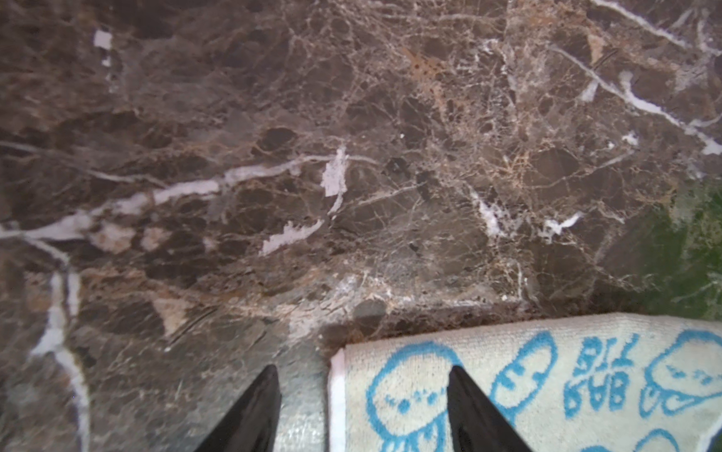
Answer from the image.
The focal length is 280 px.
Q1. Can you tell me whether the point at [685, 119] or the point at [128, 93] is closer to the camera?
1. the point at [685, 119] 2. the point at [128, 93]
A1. 2

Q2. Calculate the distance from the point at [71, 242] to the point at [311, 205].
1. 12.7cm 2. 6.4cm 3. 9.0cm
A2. 3

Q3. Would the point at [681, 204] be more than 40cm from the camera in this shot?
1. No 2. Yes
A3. 1

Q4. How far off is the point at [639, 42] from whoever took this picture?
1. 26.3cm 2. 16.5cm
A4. 2

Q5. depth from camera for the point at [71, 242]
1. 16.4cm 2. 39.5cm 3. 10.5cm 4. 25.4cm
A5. 3

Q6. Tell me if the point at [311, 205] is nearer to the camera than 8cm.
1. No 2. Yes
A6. 1

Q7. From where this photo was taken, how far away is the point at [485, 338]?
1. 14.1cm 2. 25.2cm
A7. 1

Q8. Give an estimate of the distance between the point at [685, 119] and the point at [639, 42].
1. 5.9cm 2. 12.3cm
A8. 1

